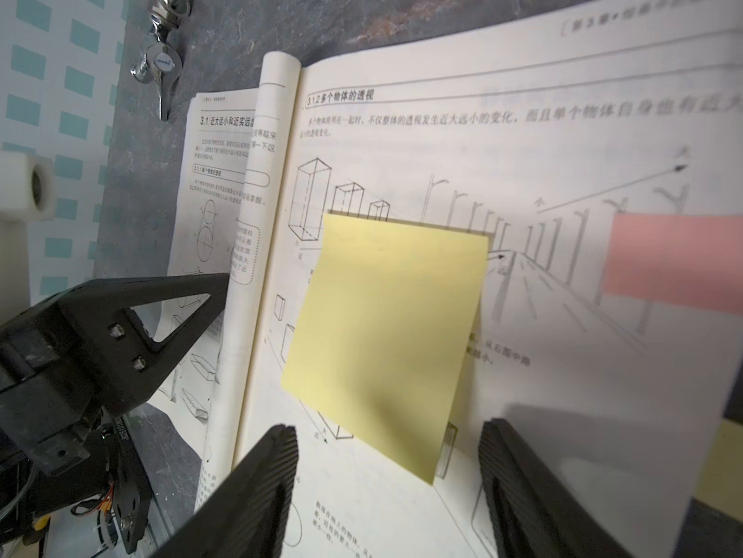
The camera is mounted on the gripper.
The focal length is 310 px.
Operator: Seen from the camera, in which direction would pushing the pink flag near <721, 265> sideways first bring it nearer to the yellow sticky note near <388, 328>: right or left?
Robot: left
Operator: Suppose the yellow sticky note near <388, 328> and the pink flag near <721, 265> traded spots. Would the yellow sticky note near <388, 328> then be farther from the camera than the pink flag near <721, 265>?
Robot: no
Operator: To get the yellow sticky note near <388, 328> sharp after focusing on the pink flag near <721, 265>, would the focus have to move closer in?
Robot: no
